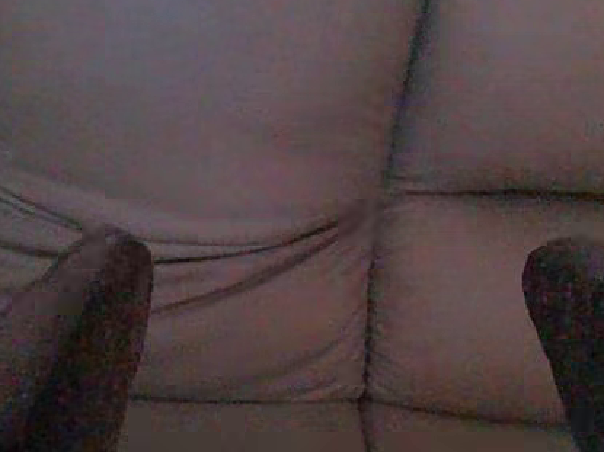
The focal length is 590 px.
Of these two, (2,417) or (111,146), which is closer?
(2,417)

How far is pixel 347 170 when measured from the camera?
0.599 metres

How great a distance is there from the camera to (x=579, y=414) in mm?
85

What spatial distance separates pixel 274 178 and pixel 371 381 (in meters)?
0.250

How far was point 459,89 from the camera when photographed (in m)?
0.584

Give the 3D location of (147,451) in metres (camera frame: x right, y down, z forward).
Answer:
(-0.138, 0.202, 0.525)

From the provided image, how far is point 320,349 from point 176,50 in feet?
1.087

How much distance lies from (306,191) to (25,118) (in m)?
0.273

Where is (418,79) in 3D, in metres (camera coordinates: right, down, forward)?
(0.116, -0.147, 0.587)

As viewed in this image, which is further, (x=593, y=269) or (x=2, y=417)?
(x=593, y=269)

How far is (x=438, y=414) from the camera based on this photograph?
63.1cm

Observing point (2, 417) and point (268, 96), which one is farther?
point (268, 96)

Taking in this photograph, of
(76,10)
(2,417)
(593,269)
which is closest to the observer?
(2,417)

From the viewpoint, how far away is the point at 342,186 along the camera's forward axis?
60.3cm

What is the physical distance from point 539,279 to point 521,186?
565 millimetres

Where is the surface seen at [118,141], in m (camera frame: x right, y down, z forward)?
(-0.170, -0.078, 0.541)

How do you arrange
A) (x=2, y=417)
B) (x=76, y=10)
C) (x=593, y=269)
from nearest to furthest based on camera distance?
(x=2, y=417) < (x=593, y=269) < (x=76, y=10)

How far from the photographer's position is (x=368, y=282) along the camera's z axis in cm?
64.6

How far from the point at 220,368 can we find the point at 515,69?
1.360 ft

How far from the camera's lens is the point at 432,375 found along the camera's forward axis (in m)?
0.627

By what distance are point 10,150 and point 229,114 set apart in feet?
0.684

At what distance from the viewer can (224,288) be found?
588 mm

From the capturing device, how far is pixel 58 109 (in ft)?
1.742
